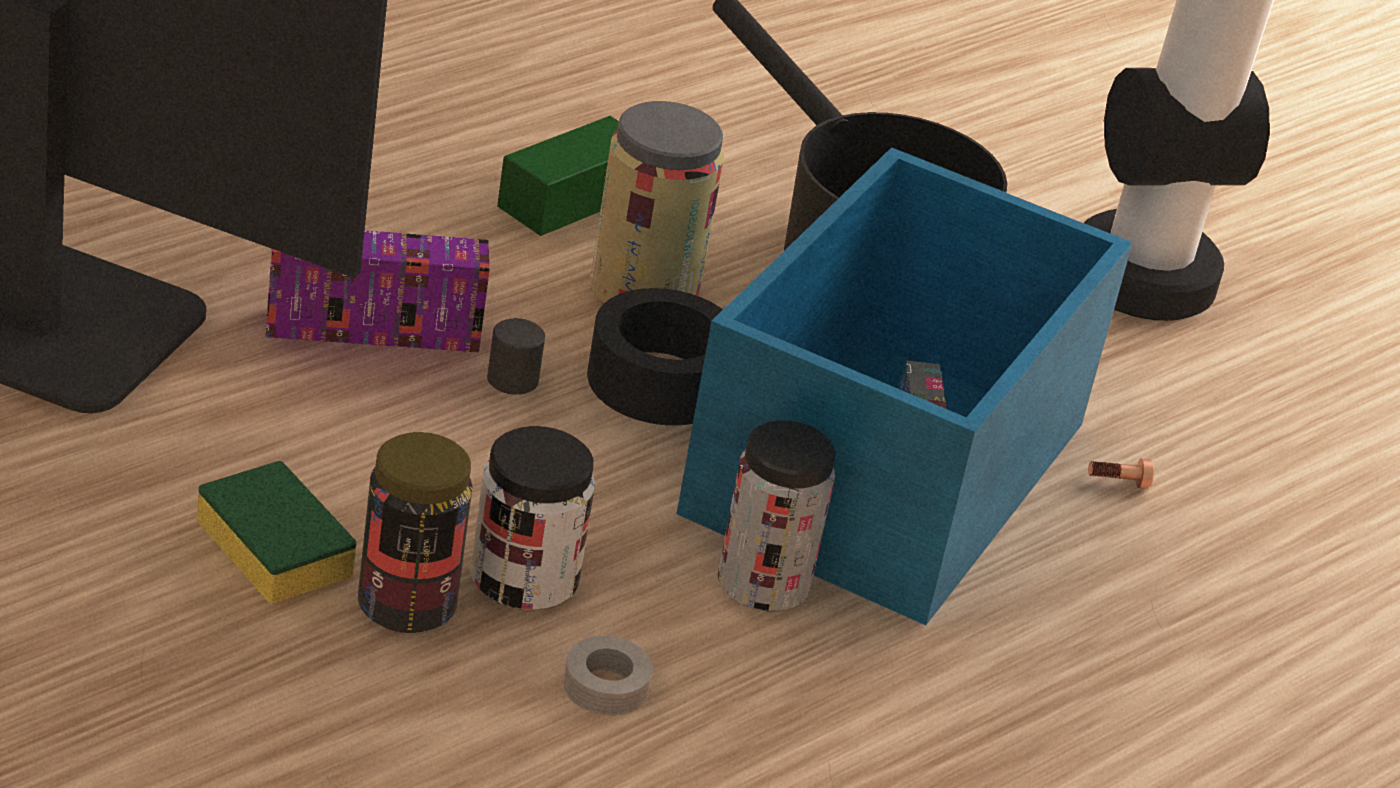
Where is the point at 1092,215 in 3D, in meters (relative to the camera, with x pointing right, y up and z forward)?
(0.339, 0.154, 2.558)

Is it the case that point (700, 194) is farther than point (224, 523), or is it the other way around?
point (700, 194)

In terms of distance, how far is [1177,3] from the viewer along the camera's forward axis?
232.7 cm

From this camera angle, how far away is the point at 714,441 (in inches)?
81.98

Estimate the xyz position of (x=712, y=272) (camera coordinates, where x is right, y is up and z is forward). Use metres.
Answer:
(0.010, 0.098, 2.396)

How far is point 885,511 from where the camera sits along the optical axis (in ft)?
6.69

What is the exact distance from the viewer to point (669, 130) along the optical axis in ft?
7.43

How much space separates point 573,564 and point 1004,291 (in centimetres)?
44.9

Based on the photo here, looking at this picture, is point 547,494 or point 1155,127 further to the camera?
point 1155,127

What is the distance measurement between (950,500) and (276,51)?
54.7 centimetres

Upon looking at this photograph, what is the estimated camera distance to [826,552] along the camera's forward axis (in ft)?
6.83

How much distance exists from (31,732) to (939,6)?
4.298ft

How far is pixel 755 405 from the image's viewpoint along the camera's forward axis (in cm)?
205.0

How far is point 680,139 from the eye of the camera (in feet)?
7.40

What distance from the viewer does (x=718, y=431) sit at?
2076 millimetres

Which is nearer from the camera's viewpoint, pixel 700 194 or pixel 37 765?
pixel 37 765

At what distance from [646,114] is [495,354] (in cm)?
22.8
